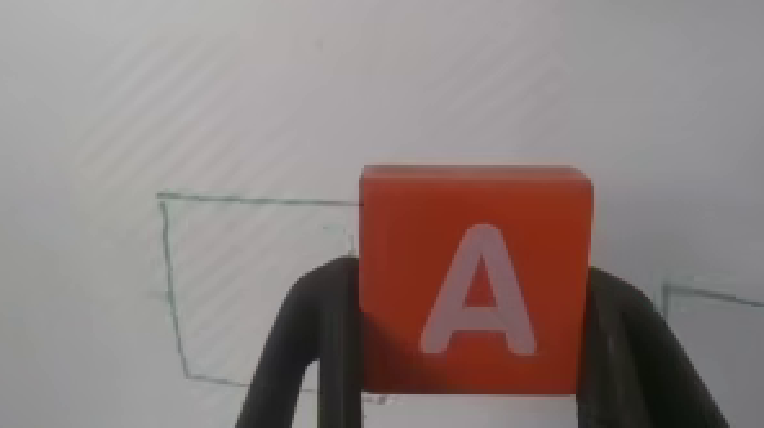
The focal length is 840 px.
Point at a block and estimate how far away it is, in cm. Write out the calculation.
Location: (471, 230)
Edges: (360, 279), (587, 279)
Size in pixels = 587 - 360 = 227 px
Physical size: about 3.1 cm
Distance from the camera = focal length * physical size / size in pixels = 840 * 3.1 / 227 = 11.5 cm
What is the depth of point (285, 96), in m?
0.194
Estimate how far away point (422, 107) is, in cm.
19.2
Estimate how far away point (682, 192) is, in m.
0.192
